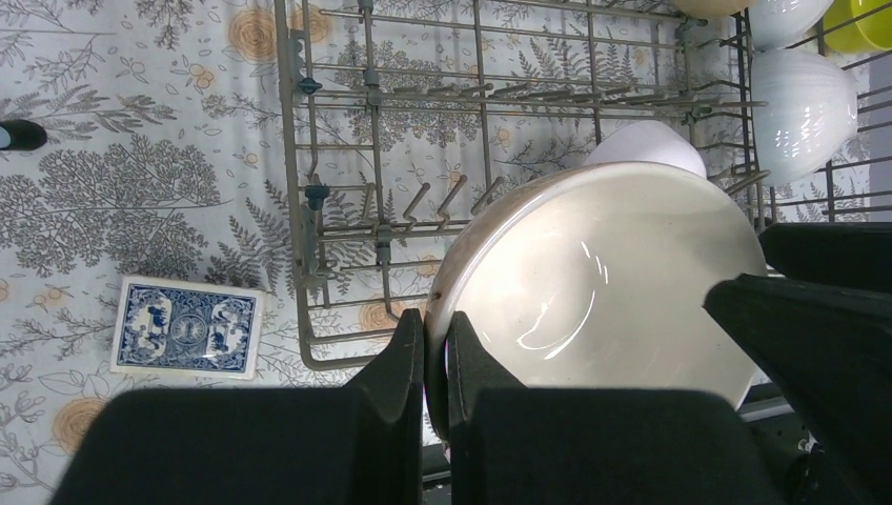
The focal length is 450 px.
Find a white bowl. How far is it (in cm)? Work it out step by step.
Location: (807, 121)
Opposite edges: (802, 50), (808, 173)
Size in the image = √((808 - 802)² + (173 - 50)²) = 123 px
Physical size ≈ 10.1 cm
Depth = focal length × physical size / size in the image = 450 × 10.1 / 123 = 37.0 cm
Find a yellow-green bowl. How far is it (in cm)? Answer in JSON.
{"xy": [865, 37], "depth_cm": 50.3}
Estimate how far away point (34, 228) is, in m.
0.296
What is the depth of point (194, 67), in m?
0.325
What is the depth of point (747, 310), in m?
0.129
